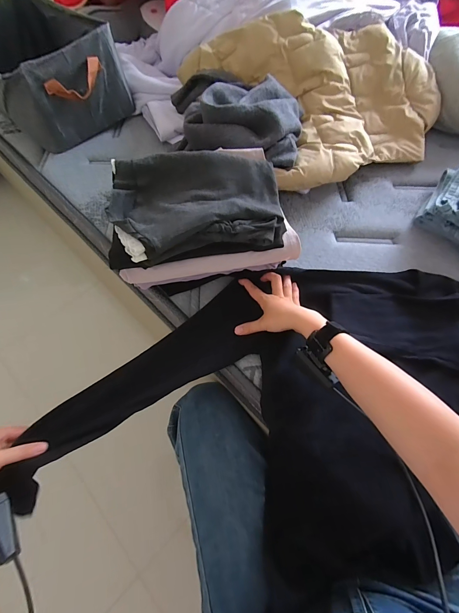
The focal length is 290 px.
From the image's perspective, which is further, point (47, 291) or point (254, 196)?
point (47, 291)

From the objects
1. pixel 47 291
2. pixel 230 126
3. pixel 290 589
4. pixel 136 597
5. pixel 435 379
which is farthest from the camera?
pixel 47 291

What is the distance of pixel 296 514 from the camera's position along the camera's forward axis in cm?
41.6

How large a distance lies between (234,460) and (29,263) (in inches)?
67.86

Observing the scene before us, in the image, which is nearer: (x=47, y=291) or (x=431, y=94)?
(x=431, y=94)

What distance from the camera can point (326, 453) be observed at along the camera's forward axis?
16.16 inches

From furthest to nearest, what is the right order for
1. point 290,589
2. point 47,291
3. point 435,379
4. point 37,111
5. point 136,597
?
point 47,291
point 136,597
point 37,111
point 435,379
point 290,589

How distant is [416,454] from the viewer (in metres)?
0.288

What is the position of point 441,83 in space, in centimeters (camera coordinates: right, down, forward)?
(52.5, -55.3, 71.4)

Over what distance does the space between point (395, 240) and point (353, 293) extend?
0.607 ft

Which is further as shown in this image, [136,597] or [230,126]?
[136,597]

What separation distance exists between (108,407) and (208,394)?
0.163 metres

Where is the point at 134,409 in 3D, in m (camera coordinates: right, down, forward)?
(-0.150, 0.163, 0.472)

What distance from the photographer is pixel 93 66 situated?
0.686m

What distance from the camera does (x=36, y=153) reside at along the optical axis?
78.7 centimetres

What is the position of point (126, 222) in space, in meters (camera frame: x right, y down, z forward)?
(-0.152, -0.124, 0.430)

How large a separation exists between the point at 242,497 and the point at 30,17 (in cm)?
139.6

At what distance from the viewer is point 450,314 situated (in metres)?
0.491

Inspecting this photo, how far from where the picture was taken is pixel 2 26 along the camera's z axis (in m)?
0.865

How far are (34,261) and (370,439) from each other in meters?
1.885

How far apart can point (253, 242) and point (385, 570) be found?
1.662 ft

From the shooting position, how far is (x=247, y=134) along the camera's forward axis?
55.5cm

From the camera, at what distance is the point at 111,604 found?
28.56 inches
